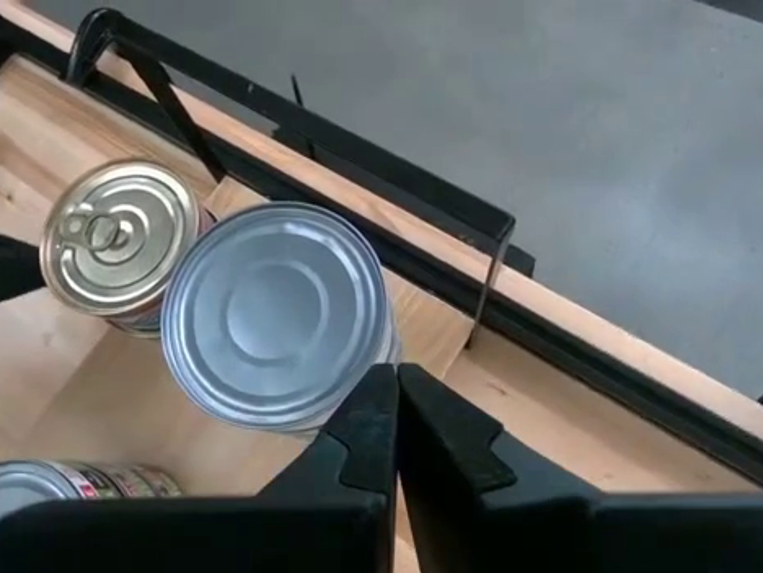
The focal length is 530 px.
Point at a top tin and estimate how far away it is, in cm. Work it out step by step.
Pixel: (121, 229)
Opposite edges: (74, 306), (158, 166)
Size in the image = √((158 - 74)² + (306 - 166)²) = 163 px
Real size ≈ 8.2 cm
Distance from the camera = focal length · real size / size in the image = 530 · 8.2 / 163 = 26.7 cm
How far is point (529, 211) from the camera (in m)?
1.28
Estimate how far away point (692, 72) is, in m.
1.33
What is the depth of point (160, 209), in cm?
26.7
